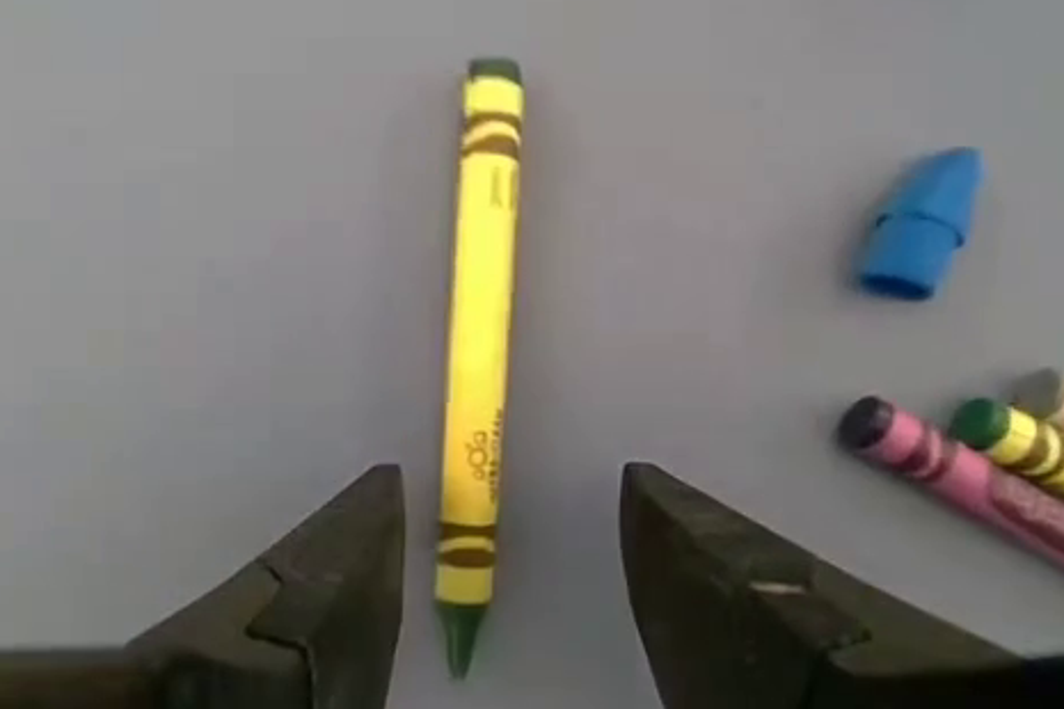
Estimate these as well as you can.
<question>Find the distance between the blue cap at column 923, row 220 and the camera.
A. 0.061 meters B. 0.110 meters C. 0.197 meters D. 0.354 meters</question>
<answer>B</answer>
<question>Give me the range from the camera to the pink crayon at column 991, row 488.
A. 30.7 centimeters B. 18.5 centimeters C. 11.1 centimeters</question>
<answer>C</answer>
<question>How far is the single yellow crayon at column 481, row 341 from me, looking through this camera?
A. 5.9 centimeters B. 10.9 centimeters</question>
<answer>B</answer>
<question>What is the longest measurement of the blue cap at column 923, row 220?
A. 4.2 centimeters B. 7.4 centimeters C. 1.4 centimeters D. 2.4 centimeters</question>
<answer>D</answer>
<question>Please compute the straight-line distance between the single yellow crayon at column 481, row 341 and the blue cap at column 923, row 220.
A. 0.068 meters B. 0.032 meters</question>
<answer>A</answer>
